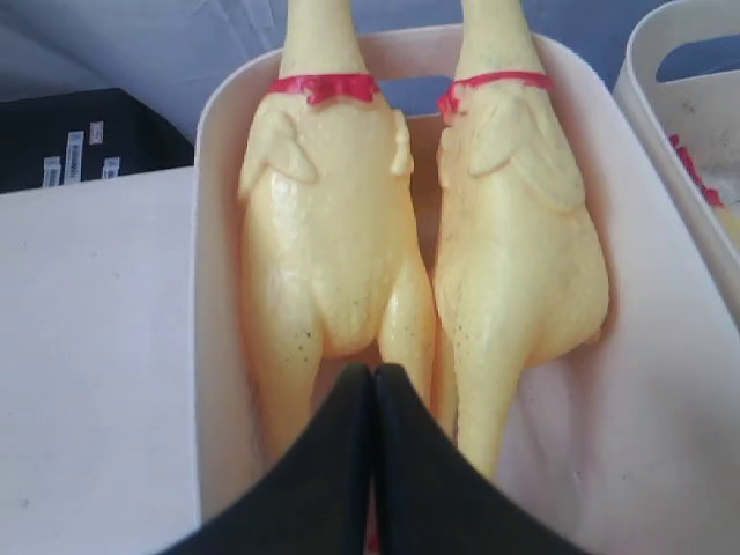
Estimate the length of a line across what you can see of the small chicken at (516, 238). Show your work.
True span ≈ 6.7 cm
Edge pixels: (439, 238), (598, 238)
Span in the image = 598 - 439 = 159 px
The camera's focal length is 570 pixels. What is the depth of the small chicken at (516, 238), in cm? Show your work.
Depth = focal length · true span / span in the image = 570 · 6.7 / 159 = 24.0 cm
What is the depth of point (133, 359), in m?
0.342
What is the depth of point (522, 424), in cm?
31.3
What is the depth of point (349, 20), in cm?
24.5
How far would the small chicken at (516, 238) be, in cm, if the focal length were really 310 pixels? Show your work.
Depth = focal length · true span / span in the image = 310 · 6.7 / 159 = 13.1 cm
